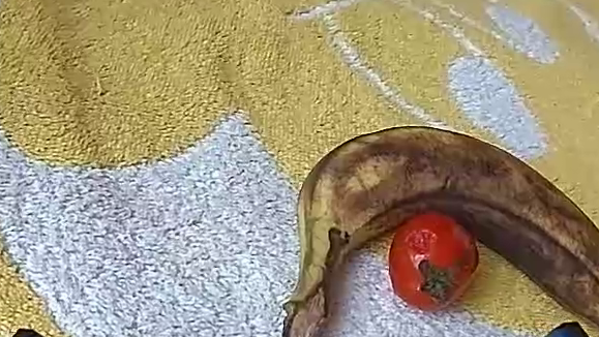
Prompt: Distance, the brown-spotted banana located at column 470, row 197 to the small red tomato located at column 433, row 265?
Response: ~3.3 cm.

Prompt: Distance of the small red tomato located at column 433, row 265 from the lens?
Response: ~17.4 cm.

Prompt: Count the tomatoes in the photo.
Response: One tomato.

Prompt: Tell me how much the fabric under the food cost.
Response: I can't tell what the fabric cost from a photo.

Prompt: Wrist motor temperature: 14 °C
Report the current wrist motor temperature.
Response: The wrist motor temperature is 14 °C.

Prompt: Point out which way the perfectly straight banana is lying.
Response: The banana isn't straight; it is strongly curved.

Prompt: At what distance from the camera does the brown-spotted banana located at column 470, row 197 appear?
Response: ~19.6 cm.

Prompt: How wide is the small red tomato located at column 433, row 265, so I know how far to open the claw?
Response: ~2.6 cm.

